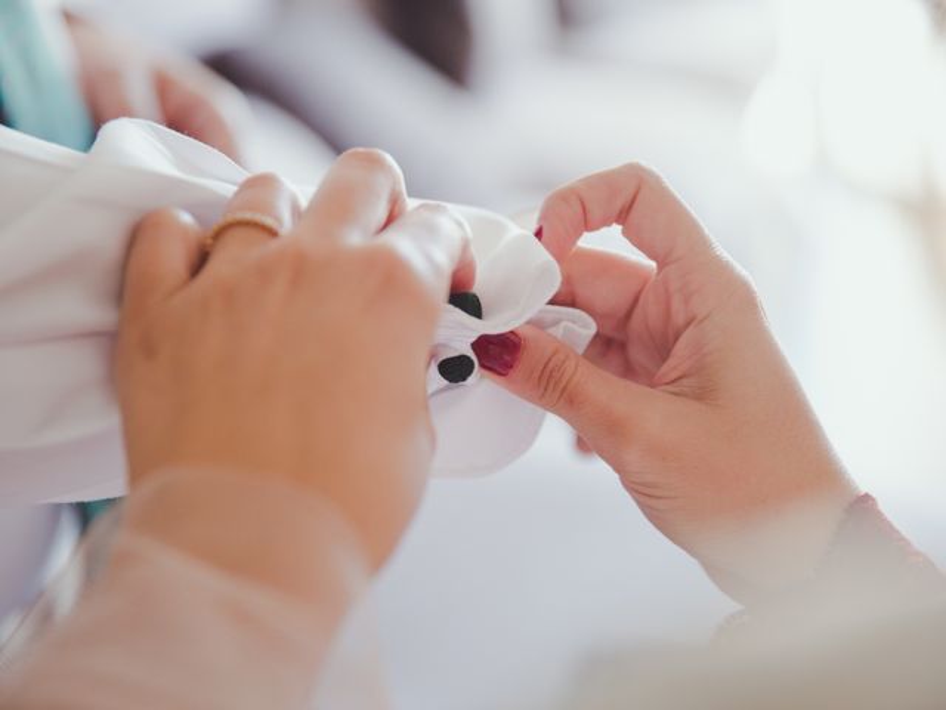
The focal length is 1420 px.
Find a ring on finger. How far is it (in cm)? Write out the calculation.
Location: (243, 221)
Edge pixels: (204, 237), (277, 219)
Apparent span = sqrt((277 - 204)^2 + (237 - 219)^2) = 75 px
Physical span: about 1.9 cm
Distance from the camera = focal length * physical span / apparent span = 1420 * 1.9 / 75 = 36.0 cm
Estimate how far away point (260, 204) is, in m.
0.37
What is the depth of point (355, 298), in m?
0.33
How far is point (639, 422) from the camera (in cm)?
42.4
